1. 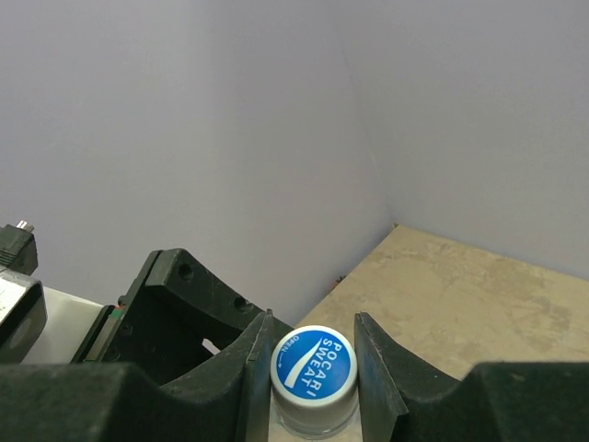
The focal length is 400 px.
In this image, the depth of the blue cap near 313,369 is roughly 12 cm.
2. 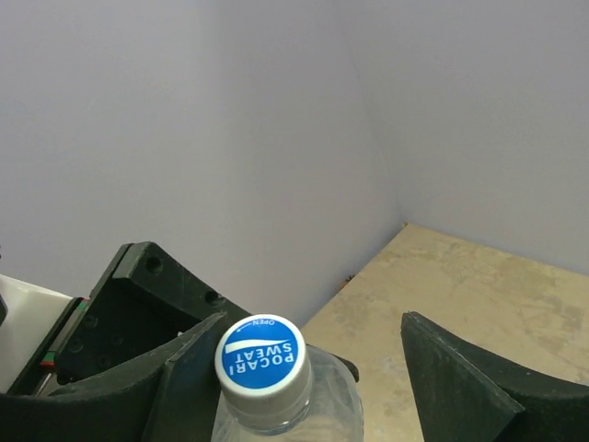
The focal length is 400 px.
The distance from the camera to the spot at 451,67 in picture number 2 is 66 cm.
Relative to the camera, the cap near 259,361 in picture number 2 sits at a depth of 12 cm.
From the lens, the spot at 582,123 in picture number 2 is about 54 cm away.
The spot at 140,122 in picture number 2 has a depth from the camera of 64 cm.
